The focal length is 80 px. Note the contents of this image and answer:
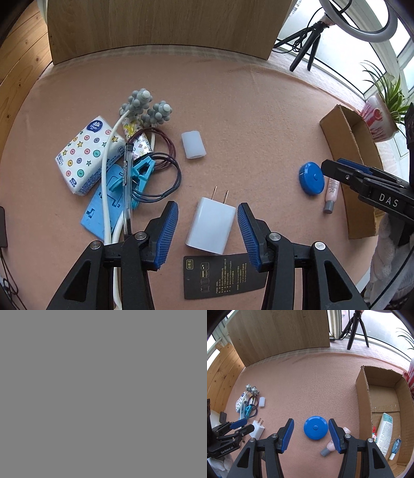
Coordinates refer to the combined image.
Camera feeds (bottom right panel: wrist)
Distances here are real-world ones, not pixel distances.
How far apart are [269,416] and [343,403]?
0.650 feet

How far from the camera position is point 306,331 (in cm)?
22.9

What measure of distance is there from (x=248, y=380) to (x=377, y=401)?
0.51 meters

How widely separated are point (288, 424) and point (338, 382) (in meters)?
0.17

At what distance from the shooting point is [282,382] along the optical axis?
235 millimetres

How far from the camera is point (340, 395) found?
0.18 metres

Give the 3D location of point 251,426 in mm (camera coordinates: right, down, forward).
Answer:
(-140, 64, 142)

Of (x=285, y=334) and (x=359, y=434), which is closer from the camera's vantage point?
(x=359, y=434)

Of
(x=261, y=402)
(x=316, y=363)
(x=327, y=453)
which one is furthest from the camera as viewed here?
(x=316, y=363)

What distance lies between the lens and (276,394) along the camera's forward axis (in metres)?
0.22

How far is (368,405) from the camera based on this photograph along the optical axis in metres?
0.11

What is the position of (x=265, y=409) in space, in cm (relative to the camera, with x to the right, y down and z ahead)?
(-13.3, 2.8, 20.9)

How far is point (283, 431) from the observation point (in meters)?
0.08

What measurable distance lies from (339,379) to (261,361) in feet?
1.37

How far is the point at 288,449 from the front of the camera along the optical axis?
154mm

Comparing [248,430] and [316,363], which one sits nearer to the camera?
[248,430]

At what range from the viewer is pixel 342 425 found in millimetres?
156
